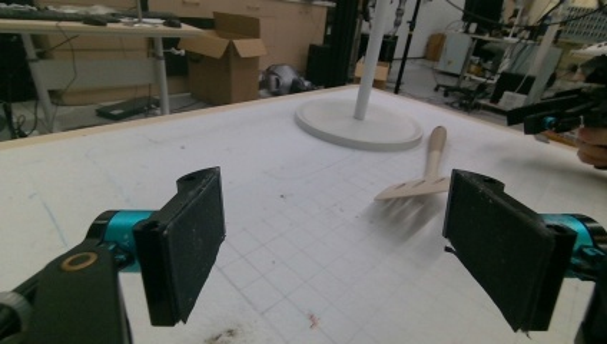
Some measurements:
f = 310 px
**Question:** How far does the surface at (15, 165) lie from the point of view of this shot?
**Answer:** 31 cm

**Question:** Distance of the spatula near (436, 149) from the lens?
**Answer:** 43 cm

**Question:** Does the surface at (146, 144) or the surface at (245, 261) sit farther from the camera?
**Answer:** the surface at (146, 144)

